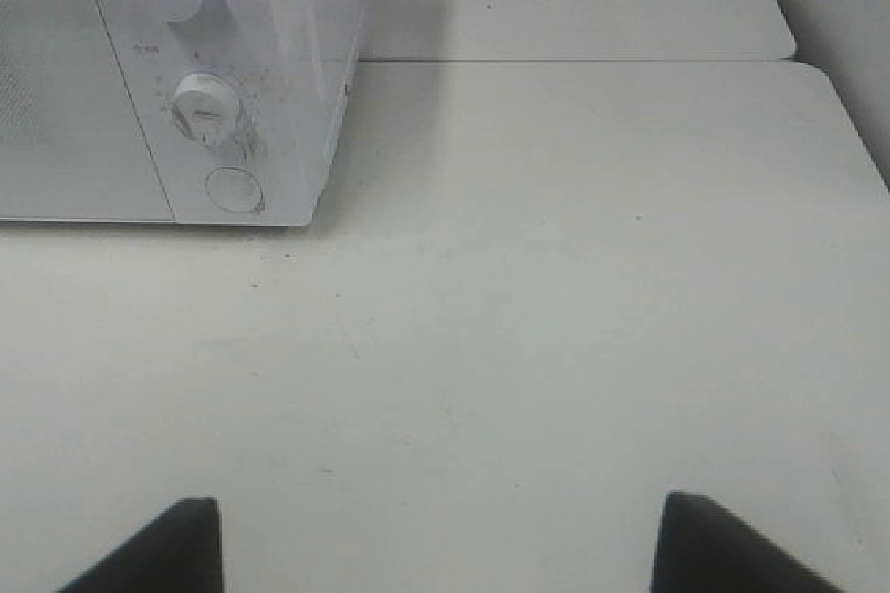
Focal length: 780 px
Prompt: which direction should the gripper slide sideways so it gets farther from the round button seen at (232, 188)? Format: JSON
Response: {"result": "right"}

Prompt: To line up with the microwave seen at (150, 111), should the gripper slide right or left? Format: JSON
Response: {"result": "left"}

